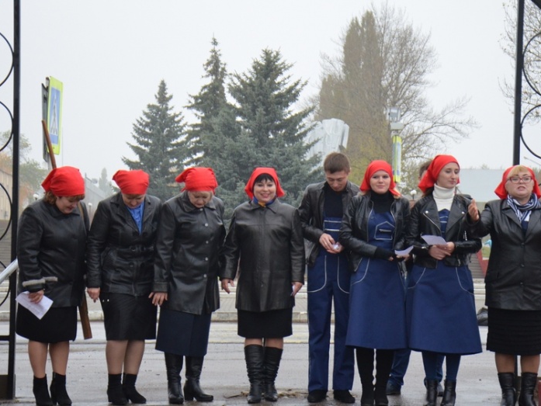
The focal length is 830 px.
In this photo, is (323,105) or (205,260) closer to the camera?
(205,260)

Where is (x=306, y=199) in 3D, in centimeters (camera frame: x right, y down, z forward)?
(30, -3, 703)

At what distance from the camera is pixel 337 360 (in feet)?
22.0

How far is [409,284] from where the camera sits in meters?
6.54

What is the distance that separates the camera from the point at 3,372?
8.70 metres

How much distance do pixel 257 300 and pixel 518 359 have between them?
2.56m

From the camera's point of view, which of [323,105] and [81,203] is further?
[323,105]

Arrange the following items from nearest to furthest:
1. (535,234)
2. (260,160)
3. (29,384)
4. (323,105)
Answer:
(535,234) → (29,384) → (260,160) → (323,105)

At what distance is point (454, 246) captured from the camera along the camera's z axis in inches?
247

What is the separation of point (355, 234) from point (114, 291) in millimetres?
1962

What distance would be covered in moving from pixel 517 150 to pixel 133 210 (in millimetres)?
3133

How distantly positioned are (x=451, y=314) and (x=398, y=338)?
1.46 ft

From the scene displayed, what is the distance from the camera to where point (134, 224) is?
667cm

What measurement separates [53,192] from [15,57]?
3.79 feet

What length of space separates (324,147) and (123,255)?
40.8m

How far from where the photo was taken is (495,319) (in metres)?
6.31

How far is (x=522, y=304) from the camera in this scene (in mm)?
6144

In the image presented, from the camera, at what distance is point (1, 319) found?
633 inches

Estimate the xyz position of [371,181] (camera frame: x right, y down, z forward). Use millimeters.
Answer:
(794, -171, 6518)

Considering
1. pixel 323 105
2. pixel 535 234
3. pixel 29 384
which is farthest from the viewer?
pixel 323 105

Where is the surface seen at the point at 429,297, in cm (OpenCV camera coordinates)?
(122, 73, 635)

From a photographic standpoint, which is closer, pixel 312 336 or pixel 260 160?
pixel 312 336

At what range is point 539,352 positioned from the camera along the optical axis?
20.5 feet
